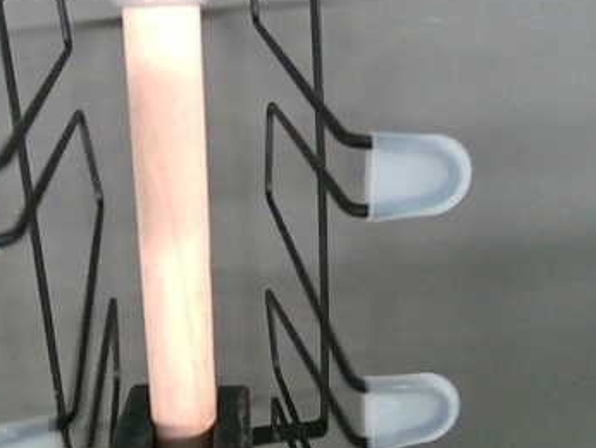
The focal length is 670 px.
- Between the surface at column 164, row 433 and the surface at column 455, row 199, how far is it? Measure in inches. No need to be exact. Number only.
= 3
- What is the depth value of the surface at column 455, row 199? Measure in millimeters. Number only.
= 159
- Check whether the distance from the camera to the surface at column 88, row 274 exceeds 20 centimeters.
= Yes.
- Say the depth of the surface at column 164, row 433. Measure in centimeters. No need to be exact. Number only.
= 14
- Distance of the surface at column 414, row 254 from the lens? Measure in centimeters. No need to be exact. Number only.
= 40
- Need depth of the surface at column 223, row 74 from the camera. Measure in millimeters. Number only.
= 351
